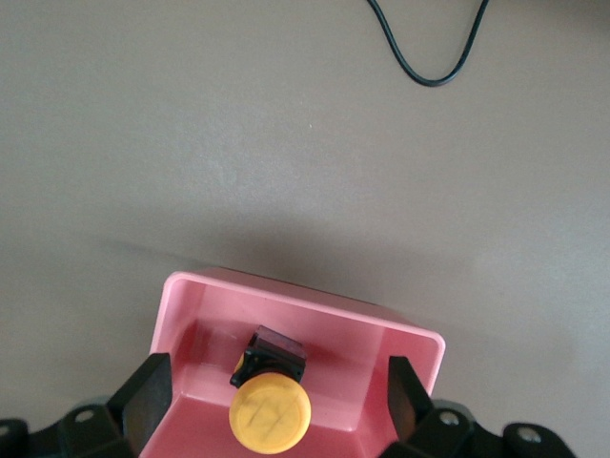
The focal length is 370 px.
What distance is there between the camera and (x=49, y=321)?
240mm

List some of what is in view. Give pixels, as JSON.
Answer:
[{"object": "pink bin", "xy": [315, 311]}]

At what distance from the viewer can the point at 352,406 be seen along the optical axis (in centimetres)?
26.0

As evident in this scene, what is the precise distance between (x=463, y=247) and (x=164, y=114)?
0.22 metres

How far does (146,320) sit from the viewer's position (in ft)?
0.81

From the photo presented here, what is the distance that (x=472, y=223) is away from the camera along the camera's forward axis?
0.847ft

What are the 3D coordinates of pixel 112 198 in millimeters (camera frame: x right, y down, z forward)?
(-127, -21, 239)

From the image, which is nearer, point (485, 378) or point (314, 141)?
point (314, 141)

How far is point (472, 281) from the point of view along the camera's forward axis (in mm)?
261

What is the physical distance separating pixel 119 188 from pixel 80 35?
9.8cm

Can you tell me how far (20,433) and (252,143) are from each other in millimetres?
187

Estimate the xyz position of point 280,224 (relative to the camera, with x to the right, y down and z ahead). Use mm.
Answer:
(-18, -4, 248)

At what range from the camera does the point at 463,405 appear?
266mm

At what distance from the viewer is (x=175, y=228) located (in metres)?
0.24

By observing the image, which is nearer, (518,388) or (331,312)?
(331,312)

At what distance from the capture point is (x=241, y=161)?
244 millimetres

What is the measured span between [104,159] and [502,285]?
0.937 ft

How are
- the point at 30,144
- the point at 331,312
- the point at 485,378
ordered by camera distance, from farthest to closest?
the point at 485,378, the point at 30,144, the point at 331,312
